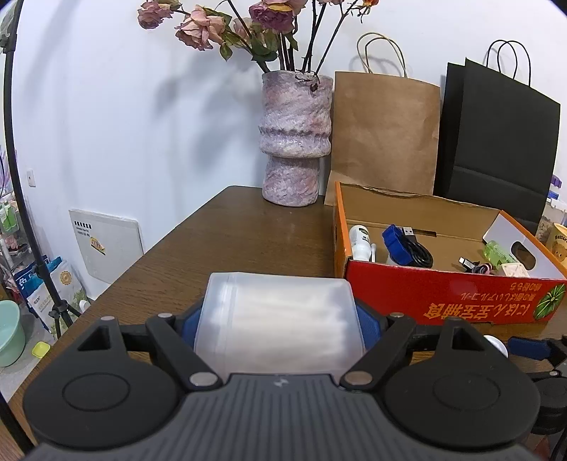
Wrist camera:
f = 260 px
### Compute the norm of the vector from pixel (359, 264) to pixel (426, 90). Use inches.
15

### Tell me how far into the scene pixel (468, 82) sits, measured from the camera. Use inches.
12

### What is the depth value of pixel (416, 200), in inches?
15

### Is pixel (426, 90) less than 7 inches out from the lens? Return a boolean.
false

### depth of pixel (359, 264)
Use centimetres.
20

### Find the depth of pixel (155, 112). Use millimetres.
571

